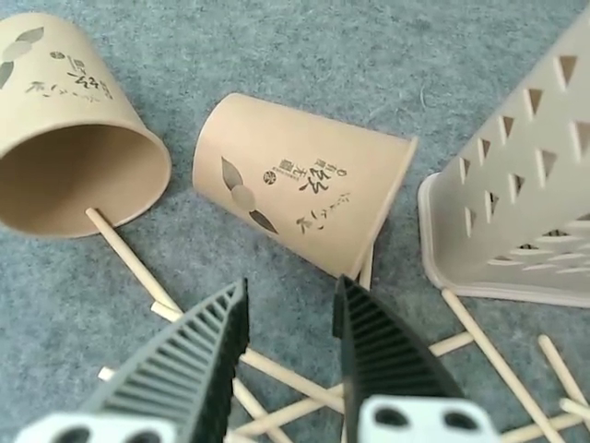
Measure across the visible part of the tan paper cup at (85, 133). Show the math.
Actual size ~ 9.4 cm
Endpoints: (85, 36), (85, 234)
Apparent size = 234 - 36 = 198 px
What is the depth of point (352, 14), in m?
0.282
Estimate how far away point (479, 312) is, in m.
0.211
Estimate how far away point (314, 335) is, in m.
0.198
